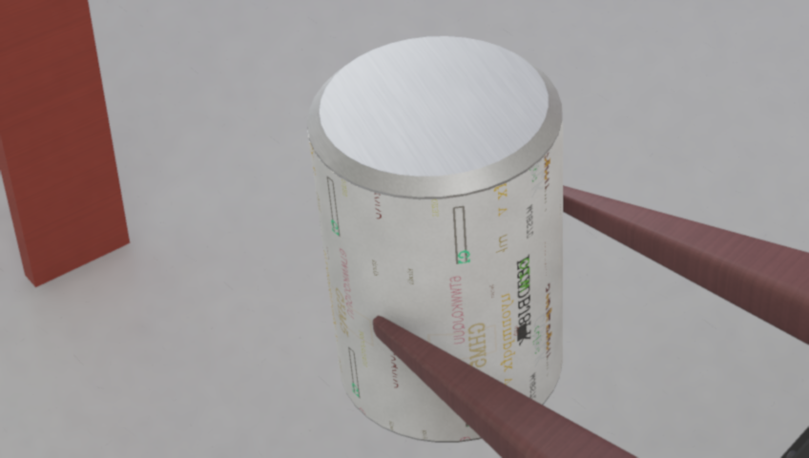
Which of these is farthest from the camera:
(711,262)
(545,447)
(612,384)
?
(612,384)

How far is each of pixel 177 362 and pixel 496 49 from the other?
180.1 cm

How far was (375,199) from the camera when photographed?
45.0cm

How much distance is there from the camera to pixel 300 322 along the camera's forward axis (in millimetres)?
2295

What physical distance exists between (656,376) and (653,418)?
0.254 ft

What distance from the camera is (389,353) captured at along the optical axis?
0.491 metres

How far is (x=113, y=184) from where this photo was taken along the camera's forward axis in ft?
7.680

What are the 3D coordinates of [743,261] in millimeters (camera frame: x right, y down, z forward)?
(100, 10, 480)

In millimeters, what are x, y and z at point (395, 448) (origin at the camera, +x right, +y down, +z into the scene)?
(-12, 285, 2113)

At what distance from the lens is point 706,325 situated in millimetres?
2273

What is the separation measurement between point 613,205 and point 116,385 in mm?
1775

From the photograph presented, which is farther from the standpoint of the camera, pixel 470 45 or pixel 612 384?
pixel 612 384

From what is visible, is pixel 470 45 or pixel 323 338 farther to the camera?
pixel 323 338

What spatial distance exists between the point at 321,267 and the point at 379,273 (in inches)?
75.35

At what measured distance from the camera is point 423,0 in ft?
9.549

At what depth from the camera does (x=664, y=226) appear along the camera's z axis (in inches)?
19.53

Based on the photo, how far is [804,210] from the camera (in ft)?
8.056

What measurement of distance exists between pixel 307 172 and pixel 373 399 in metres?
2.046

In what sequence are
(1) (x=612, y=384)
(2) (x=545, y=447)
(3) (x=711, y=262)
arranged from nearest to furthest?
(2) (x=545, y=447) → (3) (x=711, y=262) → (1) (x=612, y=384)

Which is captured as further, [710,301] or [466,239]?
[710,301]

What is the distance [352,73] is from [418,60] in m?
0.020

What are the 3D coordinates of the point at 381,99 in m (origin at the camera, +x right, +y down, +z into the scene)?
(-0.007, -0.037, 0.472)

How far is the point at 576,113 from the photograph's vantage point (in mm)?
2650
